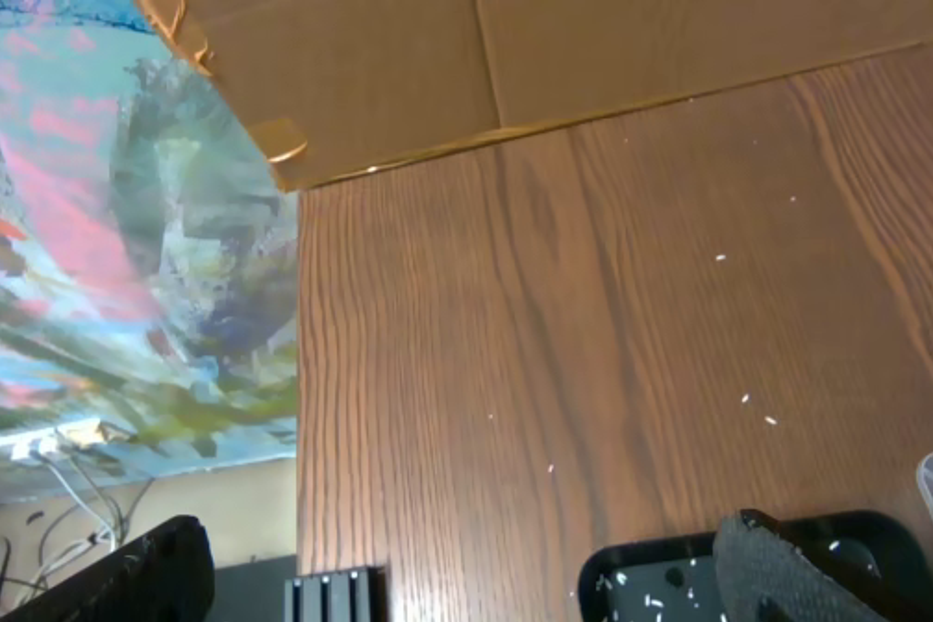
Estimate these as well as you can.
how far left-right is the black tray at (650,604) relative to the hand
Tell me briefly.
Probably 11.9 centimetres to the right.

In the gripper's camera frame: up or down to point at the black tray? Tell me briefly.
In the picture, down.

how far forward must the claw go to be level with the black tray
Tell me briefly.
Around 18.8 centimetres to go.

